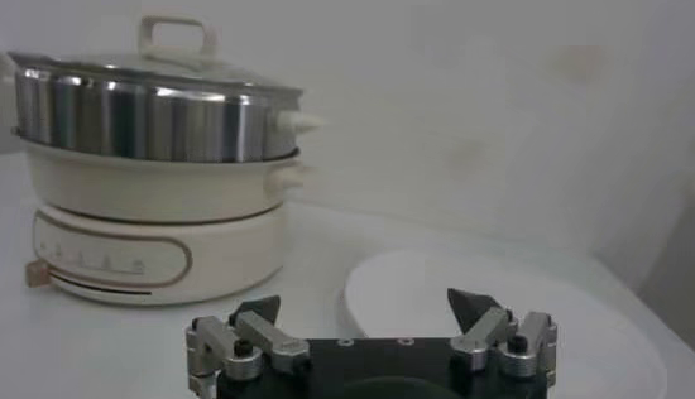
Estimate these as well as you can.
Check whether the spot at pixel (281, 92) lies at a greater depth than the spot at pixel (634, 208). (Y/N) N
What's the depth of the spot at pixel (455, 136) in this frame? It's roughly 0.753 m from the lens.
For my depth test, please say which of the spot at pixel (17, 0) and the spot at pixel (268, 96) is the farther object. The spot at pixel (17, 0) is more distant.
